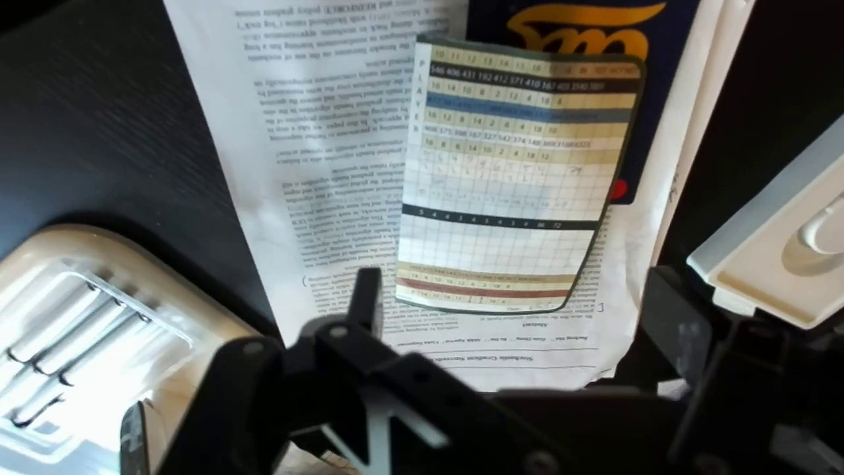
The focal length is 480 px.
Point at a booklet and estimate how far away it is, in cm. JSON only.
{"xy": [587, 26], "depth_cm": 19.3}
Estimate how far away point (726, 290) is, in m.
0.27
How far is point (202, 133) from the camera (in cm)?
22.0
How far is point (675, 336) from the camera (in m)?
0.14
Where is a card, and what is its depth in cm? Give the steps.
Location: (508, 190)
Edge pixels: (405, 169), (609, 191)
Span in the image = sqrt((609 - 405)^2 + (191 - 169)^2) = 205 px
True span: about 9.8 cm
Depth = focal length * true span / span in the image = 480 * 9.8 / 205 = 22.9 cm
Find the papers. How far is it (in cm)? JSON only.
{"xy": [330, 198], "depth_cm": 24.1}
